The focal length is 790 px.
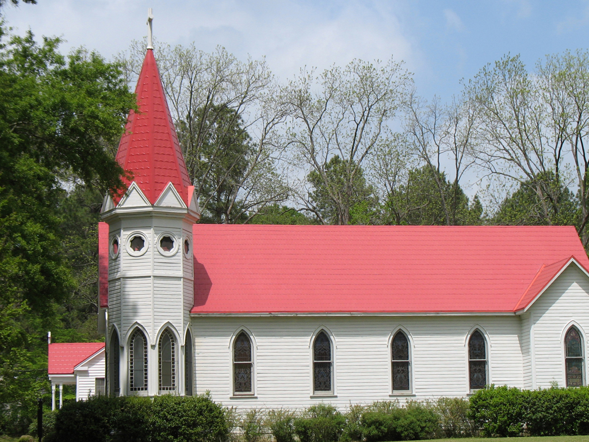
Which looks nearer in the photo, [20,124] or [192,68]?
[20,124]

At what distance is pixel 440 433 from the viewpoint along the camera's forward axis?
83.9 ft

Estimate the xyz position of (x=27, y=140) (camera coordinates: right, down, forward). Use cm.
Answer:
(-785, -238, 2365)

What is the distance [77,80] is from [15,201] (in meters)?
4.04

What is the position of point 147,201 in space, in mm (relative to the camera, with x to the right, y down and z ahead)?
(-4751, -623, 25859)

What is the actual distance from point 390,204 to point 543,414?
25.8 meters

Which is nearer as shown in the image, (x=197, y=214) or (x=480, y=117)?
(x=197, y=214)

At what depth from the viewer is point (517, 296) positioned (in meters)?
28.2

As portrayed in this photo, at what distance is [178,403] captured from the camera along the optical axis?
77.7ft

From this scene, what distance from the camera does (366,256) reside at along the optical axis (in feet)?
97.2

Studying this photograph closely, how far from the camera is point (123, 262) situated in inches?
1018

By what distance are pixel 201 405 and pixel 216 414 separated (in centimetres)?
55

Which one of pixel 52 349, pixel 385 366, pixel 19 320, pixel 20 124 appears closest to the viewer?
pixel 20 124

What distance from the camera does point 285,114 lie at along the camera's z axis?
51911 millimetres

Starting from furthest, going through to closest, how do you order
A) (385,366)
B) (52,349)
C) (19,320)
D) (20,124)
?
(19,320) → (52,349) → (385,366) → (20,124)

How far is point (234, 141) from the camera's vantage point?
5482 cm

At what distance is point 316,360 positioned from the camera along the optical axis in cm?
2704

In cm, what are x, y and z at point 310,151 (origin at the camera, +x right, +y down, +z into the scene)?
(107, -456, 5183)

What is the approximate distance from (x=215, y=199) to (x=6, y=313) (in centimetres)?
3690

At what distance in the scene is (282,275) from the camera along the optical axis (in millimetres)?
28414

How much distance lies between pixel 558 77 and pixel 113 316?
30.4 metres

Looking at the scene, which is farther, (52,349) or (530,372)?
(52,349)

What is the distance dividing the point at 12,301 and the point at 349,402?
471 inches
